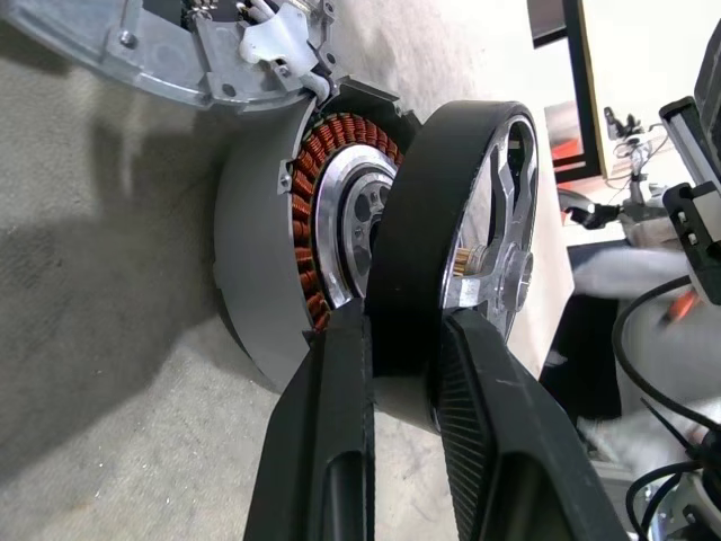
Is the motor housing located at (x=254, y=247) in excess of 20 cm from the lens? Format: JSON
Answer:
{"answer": false}
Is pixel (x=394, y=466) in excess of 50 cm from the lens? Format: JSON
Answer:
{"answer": false}
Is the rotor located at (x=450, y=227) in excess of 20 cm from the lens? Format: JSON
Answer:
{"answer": false}
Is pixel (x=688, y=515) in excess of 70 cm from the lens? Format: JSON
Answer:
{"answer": false}
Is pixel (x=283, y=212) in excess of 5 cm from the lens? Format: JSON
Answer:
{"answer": true}
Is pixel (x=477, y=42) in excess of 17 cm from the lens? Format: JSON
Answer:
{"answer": true}
